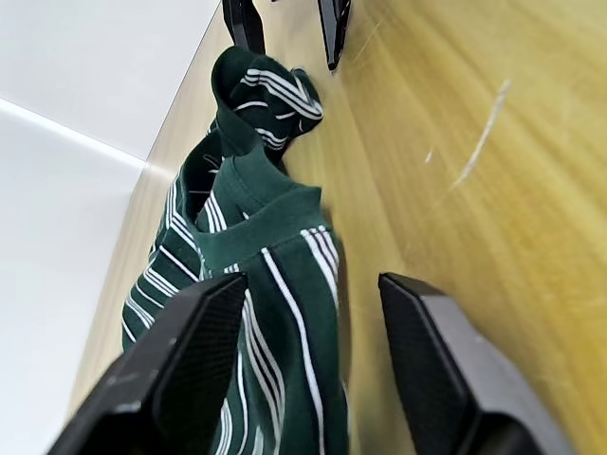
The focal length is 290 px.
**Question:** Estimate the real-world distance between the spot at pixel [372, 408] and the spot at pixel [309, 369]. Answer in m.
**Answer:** 0.026 meters

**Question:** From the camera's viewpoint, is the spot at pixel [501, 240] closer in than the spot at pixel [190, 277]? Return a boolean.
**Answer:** true

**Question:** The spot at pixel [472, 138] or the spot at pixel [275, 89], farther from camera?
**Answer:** the spot at pixel [275, 89]

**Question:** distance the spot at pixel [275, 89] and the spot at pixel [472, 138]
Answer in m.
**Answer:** 0.121 meters

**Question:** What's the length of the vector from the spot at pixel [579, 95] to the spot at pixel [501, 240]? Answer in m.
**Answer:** 0.042 meters

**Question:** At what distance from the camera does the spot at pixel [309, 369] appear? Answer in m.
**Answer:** 0.111 meters

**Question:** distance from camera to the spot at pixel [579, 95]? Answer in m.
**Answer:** 0.074 meters

